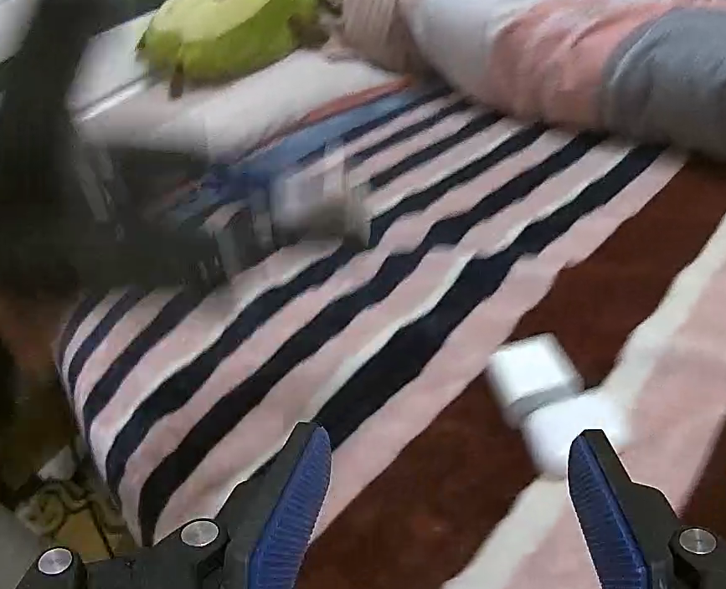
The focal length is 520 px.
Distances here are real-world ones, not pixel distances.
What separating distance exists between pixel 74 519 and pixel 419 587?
82.1cm

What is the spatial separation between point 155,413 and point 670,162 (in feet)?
1.813

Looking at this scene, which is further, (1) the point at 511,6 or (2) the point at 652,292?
(1) the point at 511,6

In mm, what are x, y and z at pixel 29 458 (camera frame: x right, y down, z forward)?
(-674, 311, 829)

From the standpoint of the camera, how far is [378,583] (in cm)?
23.1

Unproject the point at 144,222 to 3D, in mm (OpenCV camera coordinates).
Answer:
(-65, -21, 141)

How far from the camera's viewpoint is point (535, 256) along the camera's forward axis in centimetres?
38.1

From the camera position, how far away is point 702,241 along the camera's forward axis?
14.03 inches

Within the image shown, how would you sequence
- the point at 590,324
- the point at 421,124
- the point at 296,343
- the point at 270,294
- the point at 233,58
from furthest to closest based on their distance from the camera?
1. the point at 233,58
2. the point at 421,124
3. the point at 270,294
4. the point at 296,343
5. the point at 590,324

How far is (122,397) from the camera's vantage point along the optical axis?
39.6 centimetres

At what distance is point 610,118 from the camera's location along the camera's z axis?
1.640 ft

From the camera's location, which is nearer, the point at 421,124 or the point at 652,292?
the point at 652,292

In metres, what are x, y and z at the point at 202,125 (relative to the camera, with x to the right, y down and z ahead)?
(-0.218, -0.220, 0.635)

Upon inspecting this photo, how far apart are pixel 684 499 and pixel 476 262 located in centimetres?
23.5

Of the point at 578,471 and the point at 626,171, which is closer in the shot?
the point at 578,471

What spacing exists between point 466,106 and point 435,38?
109mm

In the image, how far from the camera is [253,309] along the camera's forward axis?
1.403ft

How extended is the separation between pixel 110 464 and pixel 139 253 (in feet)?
0.987

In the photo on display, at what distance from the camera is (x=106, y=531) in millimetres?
740

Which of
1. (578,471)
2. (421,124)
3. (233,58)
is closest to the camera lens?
(578,471)

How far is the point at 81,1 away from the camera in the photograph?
0.105 meters

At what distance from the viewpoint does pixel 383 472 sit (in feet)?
0.923

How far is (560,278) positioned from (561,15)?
372mm
